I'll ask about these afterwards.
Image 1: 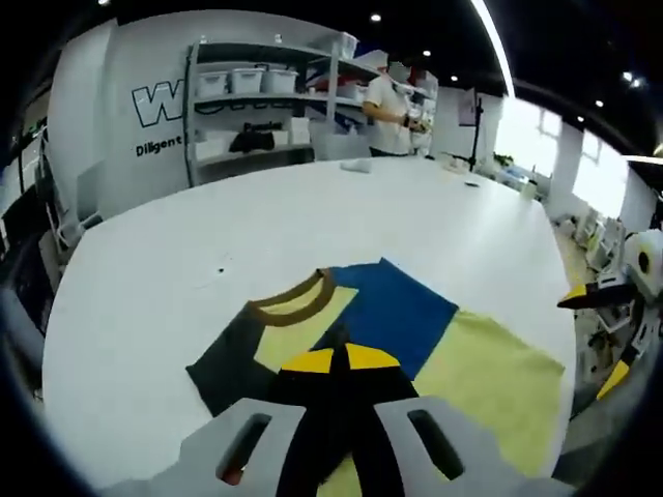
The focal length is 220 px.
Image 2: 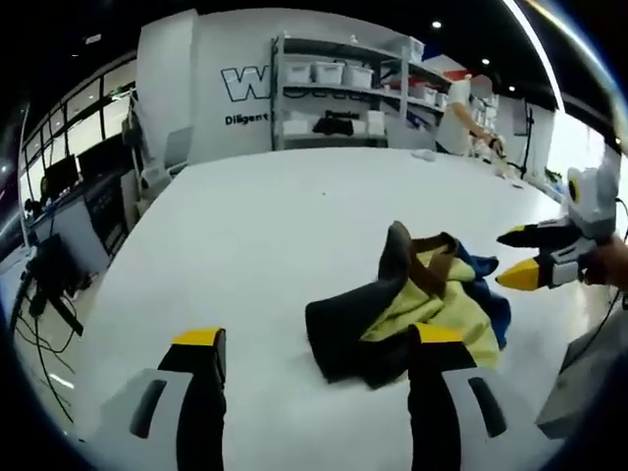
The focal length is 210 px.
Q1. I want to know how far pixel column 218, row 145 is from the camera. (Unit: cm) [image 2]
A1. 213.2cm

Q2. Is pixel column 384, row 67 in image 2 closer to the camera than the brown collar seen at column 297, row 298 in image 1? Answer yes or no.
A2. no

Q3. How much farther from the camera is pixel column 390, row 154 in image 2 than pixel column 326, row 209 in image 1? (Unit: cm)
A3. 36.1cm

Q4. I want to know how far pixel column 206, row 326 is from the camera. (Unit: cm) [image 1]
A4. 23.5cm

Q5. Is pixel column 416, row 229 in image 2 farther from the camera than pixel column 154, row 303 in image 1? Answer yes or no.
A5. yes

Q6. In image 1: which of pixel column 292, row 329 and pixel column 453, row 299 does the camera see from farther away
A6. pixel column 453, row 299

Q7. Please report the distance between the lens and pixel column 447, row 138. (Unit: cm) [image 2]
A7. 132.5cm

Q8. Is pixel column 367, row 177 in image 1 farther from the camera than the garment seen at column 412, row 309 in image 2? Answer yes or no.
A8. yes

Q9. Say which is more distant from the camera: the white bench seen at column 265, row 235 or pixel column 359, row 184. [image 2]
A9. pixel column 359, row 184

